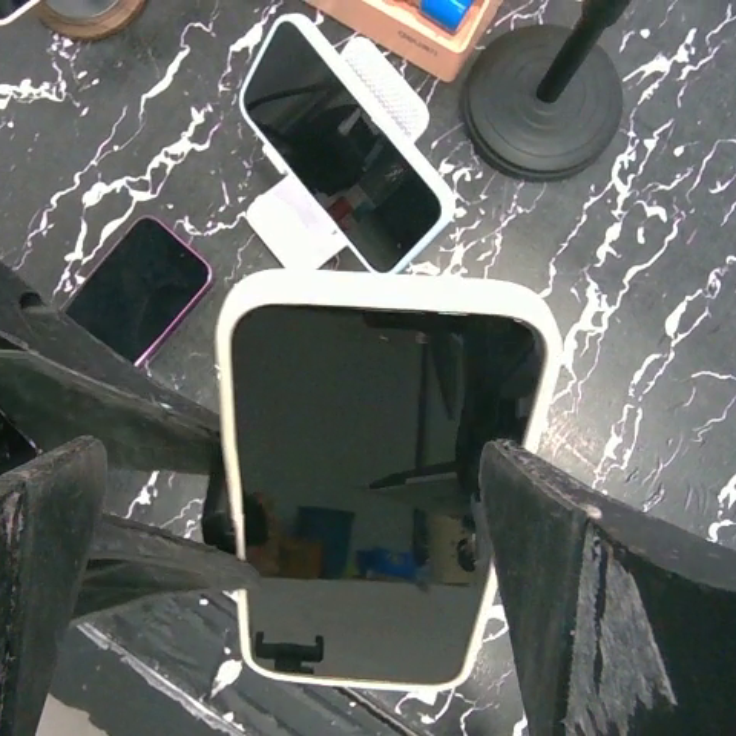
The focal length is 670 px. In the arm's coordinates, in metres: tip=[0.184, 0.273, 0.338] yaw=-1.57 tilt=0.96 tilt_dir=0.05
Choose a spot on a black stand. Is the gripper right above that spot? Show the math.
Black stand: at (542, 91)
Spot straight below the gripper: (294, 451)
Offset right in the image ≈ 0.139 m
Offset up in the image ≈ 0.234 m
Image right, in the arm's axes = (cos(yaw), sin(yaw)) = (cos(-1.57), sin(-1.57)) = (0.001, -1.000)
Image up, in the arm's axes = (-sin(yaw), cos(yaw)) = (1.000, 0.001)
Move = offset right * image right + offset up * image up = 0.139 * (0.001, -1.000) + 0.234 * (1.000, 0.001) = (0.234, -0.139) m
New position = tip + move = (0.184, 0.273) + (0.234, -0.139) = (0.418, 0.134) m
Length of the move = sqrt(0.234^2 + (-0.139)^2) = 0.272 m
Lined up (within 0.02 m)? 0.272 >= 0.02, so no
